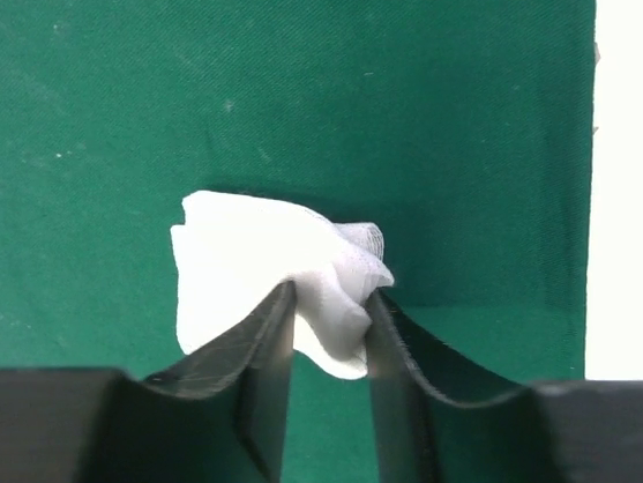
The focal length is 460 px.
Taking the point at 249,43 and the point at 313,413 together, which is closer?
the point at 249,43

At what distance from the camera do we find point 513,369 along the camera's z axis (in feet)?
0.518

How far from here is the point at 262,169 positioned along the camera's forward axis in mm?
133

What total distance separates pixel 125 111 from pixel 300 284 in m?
0.071

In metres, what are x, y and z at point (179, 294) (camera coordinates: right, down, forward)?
(-0.049, 0.018, 0.158)

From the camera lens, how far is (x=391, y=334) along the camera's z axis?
99mm

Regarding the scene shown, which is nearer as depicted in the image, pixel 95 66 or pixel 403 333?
pixel 403 333

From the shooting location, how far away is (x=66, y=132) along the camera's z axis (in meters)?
0.135

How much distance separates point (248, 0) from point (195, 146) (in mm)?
42

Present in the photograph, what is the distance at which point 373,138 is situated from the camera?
0.125 metres

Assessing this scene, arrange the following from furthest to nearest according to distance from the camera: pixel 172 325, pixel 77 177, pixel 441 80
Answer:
pixel 172 325 > pixel 77 177 > pixel 441 80

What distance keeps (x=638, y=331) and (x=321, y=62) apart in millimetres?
132

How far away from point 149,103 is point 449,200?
0.089 m

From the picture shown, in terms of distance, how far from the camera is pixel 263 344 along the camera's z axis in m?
0.094

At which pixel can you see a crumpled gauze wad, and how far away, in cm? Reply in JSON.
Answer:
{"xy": [255, 255], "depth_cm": 13.7}

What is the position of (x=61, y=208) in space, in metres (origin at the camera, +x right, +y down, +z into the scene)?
(-0.084, -0.011, 0.148)

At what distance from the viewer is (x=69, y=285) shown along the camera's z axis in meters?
0.163

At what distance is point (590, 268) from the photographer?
0.137 meters
